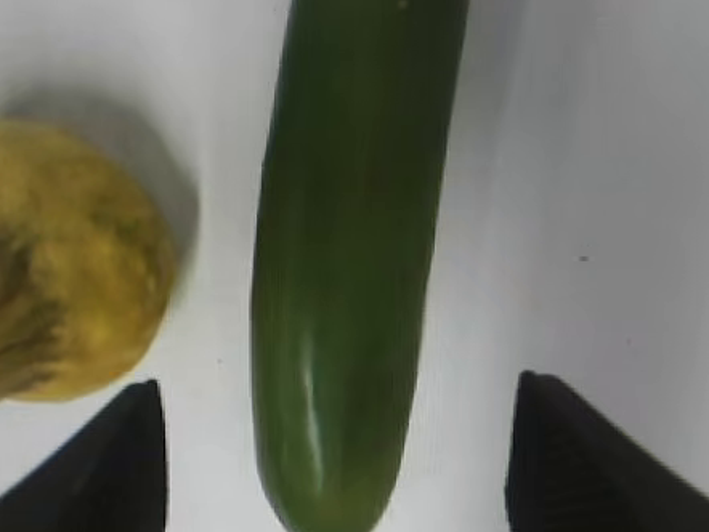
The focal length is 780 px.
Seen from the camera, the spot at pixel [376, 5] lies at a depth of 17.7 cm.
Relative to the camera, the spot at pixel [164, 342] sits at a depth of 23.3 cm.
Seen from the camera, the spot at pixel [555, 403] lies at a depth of 10.5 cm.
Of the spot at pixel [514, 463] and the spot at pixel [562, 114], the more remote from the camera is the spot at pixel [562, 114].
